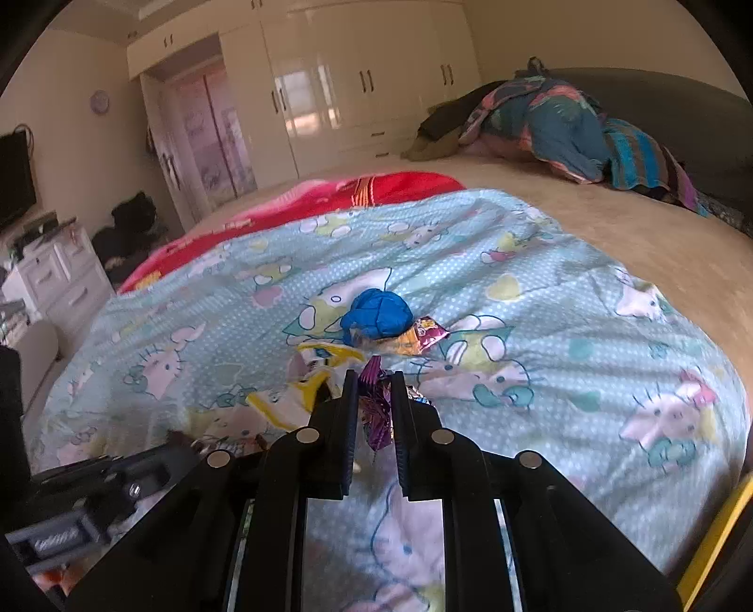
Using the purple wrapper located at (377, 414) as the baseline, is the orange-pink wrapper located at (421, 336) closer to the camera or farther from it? Farther
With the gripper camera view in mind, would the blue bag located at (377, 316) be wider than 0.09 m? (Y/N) N
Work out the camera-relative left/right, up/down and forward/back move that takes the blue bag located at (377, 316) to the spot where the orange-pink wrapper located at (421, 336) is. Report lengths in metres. 0.038 m to the right; 0.017 m down; 0.020 m back
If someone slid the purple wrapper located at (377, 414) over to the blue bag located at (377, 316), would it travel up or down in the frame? Up
